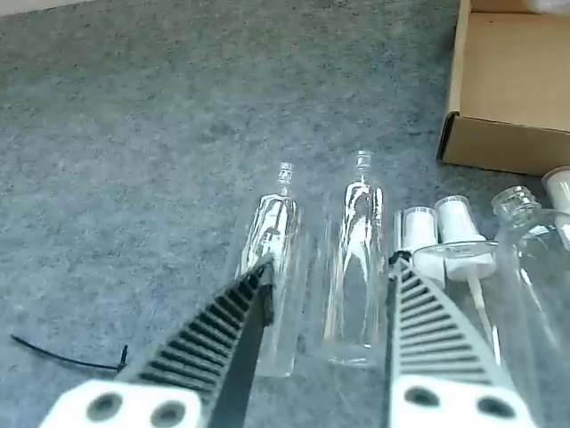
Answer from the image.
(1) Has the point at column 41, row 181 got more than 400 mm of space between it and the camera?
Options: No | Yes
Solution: No
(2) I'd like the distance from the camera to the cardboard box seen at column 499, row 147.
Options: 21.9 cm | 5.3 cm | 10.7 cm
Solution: 21.9 cm
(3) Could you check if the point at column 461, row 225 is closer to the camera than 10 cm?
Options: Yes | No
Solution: No
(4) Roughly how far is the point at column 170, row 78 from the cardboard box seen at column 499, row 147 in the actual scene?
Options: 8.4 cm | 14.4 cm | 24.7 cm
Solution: 24.7 cm
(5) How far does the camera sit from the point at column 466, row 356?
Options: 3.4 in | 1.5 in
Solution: 3.4 in
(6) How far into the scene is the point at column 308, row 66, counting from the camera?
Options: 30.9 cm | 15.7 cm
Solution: 30.9 cm
